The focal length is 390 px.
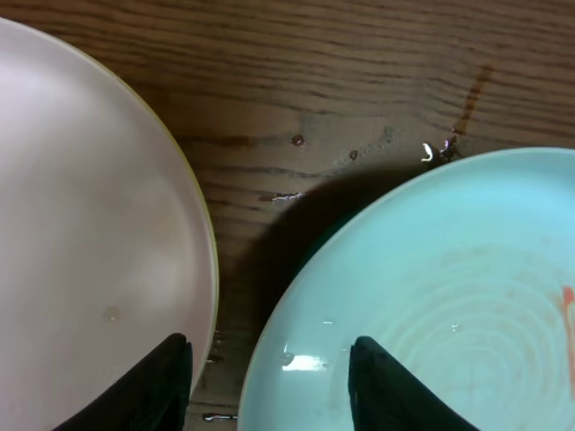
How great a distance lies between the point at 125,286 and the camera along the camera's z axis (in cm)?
15.2

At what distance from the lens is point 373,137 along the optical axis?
0.163m

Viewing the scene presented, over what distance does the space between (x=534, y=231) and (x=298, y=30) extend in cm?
12.5

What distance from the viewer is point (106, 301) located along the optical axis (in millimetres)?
152

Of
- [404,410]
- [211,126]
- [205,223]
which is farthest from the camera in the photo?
[211,126]

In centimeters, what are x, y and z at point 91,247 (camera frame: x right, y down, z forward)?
(-7.7, 1.3, 14.9)

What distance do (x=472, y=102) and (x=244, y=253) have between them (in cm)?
11.5

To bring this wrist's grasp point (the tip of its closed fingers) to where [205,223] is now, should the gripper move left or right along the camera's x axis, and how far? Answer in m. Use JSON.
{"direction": "left", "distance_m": 0.024}

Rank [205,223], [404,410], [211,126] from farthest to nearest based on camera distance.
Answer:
1. [211,126]
2. [205,223]
3. [404,410]

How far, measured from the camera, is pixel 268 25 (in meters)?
0.156

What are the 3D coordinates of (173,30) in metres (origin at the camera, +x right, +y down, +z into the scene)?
(-0.045, -0.073, 0.152)

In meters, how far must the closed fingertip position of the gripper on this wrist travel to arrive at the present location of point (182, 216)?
0.070

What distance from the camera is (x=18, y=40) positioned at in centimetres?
12.3

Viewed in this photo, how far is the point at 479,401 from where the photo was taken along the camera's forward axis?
170 millimetres

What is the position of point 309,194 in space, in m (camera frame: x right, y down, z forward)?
(0.009, -0.009, 0.162)

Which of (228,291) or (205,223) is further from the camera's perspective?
(228,291)

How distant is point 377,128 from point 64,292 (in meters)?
0.143

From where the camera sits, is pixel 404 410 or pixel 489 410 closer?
pixel 404 410

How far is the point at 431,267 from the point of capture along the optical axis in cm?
15.9

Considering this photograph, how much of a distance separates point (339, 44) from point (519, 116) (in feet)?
0.272

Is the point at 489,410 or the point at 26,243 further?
the point at 489,410

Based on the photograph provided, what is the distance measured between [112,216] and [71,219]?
0.016m

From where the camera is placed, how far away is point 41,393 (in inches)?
6.03

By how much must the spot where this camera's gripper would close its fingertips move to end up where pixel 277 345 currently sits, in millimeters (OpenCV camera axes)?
(1, 15, 52)

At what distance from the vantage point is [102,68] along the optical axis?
0.406ft

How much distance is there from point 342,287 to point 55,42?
0.131 m

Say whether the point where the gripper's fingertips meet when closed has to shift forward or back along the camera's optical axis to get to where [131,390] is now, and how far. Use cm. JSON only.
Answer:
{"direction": "back", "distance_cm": 3.1}
